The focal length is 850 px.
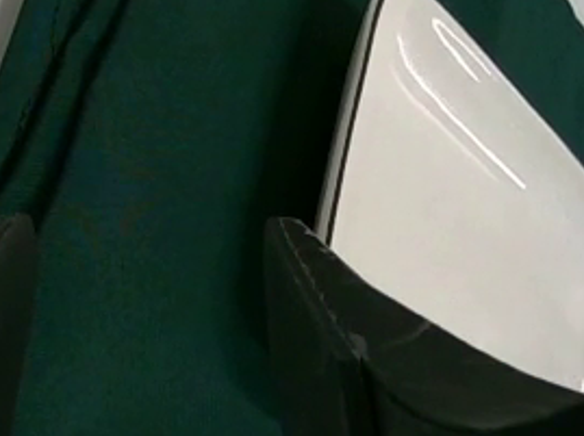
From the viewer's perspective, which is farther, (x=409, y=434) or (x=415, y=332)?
(x=415, y=332)

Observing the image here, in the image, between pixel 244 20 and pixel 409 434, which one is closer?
pixel 409 434

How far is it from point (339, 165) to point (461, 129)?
10.0 centimetres

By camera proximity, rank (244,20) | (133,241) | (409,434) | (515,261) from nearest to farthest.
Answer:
(409,434), (133,241), (244,20), (515,261)

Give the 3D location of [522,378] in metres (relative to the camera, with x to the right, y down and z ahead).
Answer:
(0.021, 0.015, 0.084)

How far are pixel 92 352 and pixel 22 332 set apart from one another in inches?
2.90

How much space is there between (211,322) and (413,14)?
13.7 centimetres

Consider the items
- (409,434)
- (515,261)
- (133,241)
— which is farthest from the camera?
(515,261)

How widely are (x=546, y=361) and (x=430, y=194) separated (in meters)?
0.108

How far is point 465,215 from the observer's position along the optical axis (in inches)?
13.69

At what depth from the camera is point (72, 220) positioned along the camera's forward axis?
207 millimetres

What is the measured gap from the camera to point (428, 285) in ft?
1.059

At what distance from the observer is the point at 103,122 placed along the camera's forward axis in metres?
0.218

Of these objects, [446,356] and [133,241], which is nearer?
[446,356]

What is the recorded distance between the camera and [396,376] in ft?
0.271

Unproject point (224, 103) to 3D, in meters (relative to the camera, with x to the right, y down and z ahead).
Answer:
(-0.021, -0.036, 0.260)

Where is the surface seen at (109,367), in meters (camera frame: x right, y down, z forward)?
(-0.047, 0.038, 0.216)

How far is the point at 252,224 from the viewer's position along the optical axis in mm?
266

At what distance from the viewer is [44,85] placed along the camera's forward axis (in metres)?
0.210

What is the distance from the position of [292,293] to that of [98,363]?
10.5 cm

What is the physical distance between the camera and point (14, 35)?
0.207 m

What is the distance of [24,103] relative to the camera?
8.06 inches

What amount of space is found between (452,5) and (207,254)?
0.641ft
